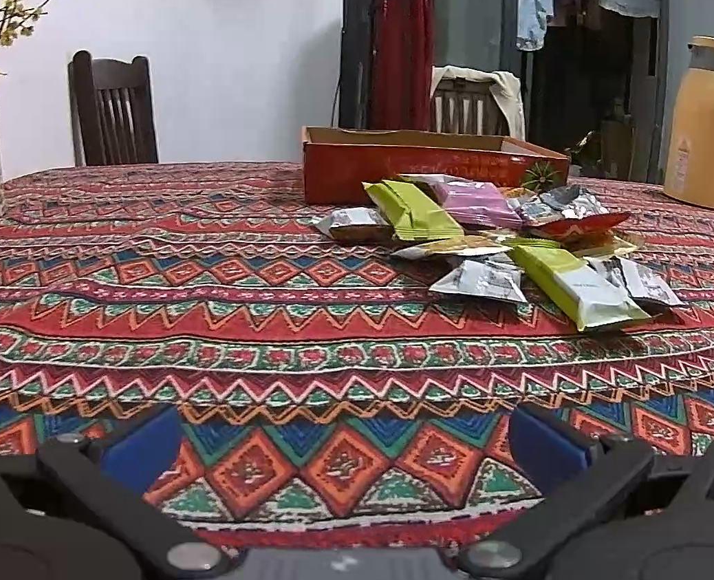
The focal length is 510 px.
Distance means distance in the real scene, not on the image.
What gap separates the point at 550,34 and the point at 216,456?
12.840 ft

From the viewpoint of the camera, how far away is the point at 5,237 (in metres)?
0.425

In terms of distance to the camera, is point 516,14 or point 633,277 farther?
point 516,14

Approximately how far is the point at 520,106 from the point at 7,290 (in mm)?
1811

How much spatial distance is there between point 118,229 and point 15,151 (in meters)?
0.448

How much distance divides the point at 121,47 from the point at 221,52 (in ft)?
2.831

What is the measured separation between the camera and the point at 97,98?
2.960 ft

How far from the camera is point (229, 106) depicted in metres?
1.956

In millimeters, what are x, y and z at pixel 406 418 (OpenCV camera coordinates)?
(21, 54, 213)

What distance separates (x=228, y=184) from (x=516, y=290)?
459mm

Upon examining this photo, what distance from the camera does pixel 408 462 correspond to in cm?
18.6

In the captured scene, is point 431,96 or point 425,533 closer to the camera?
point 425,533

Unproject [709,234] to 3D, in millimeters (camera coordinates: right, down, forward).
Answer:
(460, -69, 554)

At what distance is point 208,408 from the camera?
214 mm

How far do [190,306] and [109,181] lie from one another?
0.483m

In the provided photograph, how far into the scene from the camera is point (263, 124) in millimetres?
2006

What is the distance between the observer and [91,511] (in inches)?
2.61

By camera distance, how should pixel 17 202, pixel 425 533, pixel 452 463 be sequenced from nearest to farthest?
pixel 425 533
pixel 452 463
pixel 17 202

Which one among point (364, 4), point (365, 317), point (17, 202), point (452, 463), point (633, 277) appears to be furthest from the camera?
point (364, 4)

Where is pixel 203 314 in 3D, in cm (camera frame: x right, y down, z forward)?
(-9.0, 1.4, 29.5)

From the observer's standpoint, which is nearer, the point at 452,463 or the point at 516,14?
the point at 452,463

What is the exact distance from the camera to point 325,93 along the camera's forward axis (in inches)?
78.68

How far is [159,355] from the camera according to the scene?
25.1 centimetres
